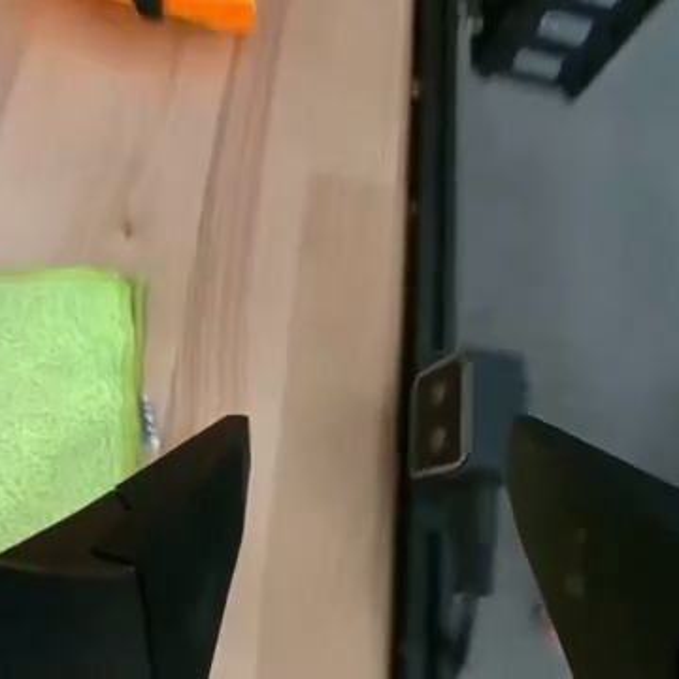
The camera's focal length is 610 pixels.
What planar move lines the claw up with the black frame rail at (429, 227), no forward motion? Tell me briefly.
Needs 4.2cm right and 0.7cm up to point at the black frame rail at (429, 227).
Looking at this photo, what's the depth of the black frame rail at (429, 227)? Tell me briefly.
That's 30.4cm.
